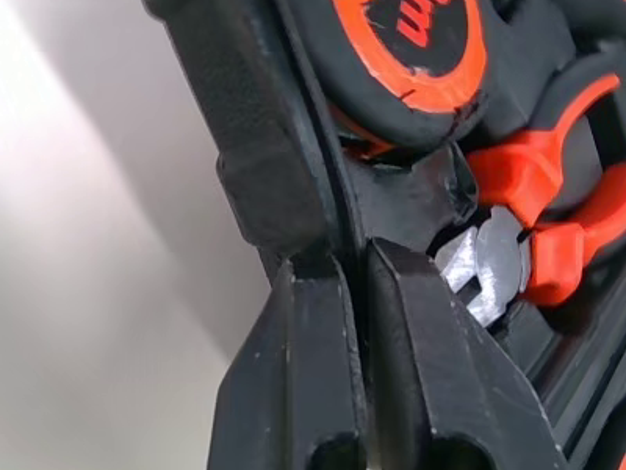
sensor-to-point (277,13) distance ... 0.09 metres
sensor-to-point (327,108) distance ... 0.09 metres
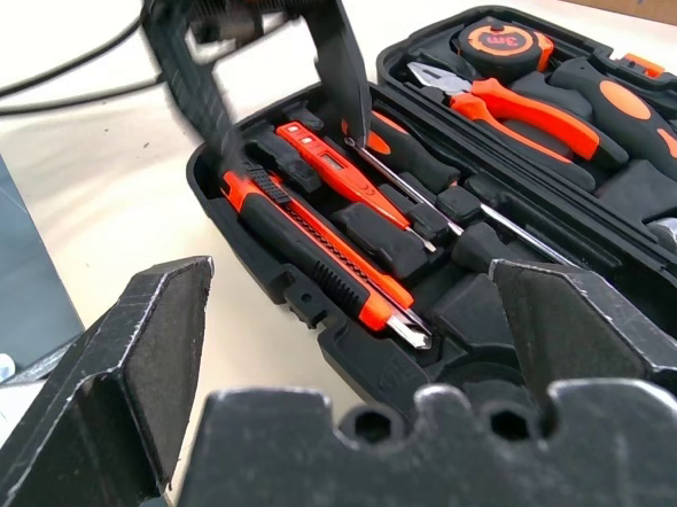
sensor-to-point (460,188) distance ... 0.25 metres
sensor-to-point (379,78) distance ... 0.31 metres
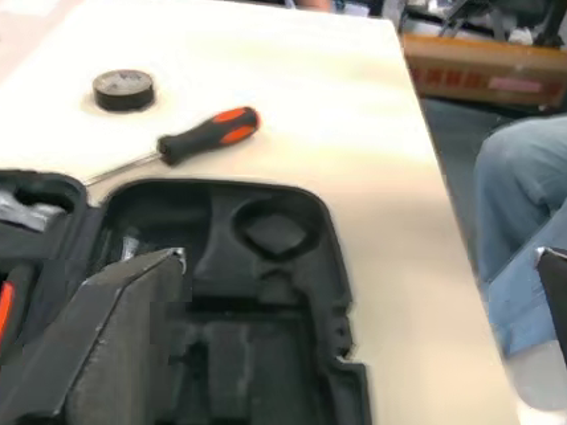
sensor-to-point (557,265) distance ... 0.09 metres
sensor-to-point (33,262) distance ... 0.28 metres
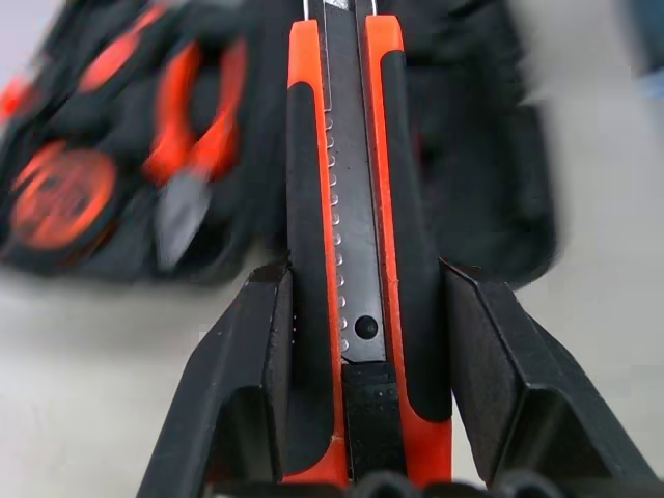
sensor-to-point (423,23) distance ... 0.25 metres
sensor-to-point (314,334) distance ... 0.09 metres
